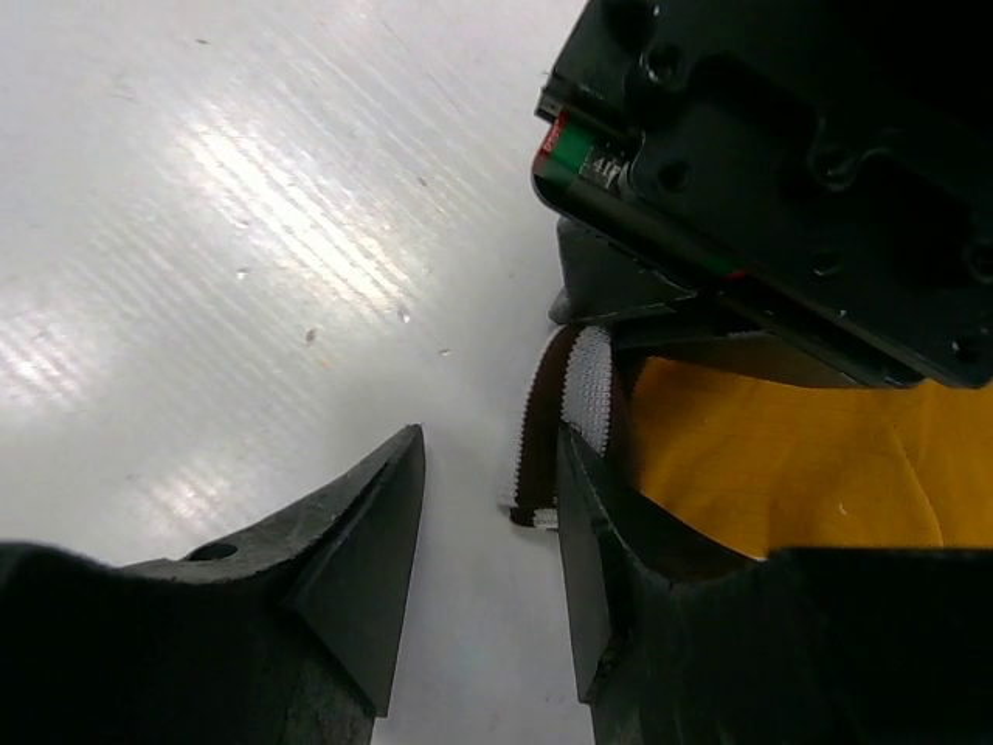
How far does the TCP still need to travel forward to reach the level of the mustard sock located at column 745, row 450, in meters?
About 0.011 m along the axis.
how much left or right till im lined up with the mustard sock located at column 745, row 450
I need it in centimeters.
Something like 7.2 cm right.
